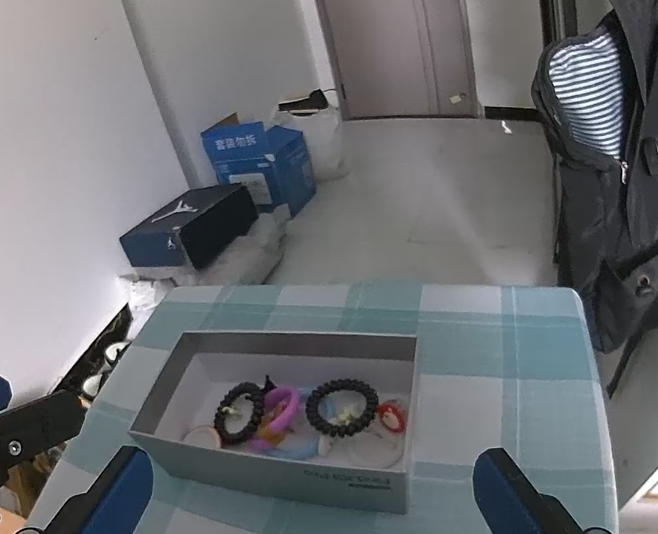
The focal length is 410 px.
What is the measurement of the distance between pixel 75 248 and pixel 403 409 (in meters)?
1.05

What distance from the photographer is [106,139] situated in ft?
3.46

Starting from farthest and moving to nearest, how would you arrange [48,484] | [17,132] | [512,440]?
[17,132]
[48,484]
[512,440]

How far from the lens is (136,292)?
1.09 metres

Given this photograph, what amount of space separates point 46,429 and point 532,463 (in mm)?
270

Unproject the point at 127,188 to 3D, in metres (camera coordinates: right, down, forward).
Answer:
(-0.606, -0.258, 1.142)

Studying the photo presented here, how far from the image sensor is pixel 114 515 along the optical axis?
0.07m

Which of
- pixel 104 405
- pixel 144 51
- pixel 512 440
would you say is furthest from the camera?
pixel 144 51

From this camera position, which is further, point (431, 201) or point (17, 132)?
point (431, 201)

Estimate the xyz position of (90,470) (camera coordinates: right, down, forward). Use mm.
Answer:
(-205, 166, 278)

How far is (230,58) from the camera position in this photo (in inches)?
61.89

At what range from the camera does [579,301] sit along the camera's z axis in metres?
0.33

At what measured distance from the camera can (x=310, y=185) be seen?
5.285 ft

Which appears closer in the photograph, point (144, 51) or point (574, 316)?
point (574, 316)

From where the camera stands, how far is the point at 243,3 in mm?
1611

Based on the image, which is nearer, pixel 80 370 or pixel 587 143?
pixel 587 143

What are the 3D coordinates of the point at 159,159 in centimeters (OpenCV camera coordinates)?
(-54.6, -37.2, 125.5)

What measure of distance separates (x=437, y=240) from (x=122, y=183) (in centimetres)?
96.8

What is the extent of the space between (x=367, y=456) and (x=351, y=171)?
1.63m

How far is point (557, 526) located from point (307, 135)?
1613 millimetres

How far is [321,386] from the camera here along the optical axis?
0.29 meters

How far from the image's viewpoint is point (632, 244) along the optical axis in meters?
0.37

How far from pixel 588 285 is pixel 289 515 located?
16.64 inches
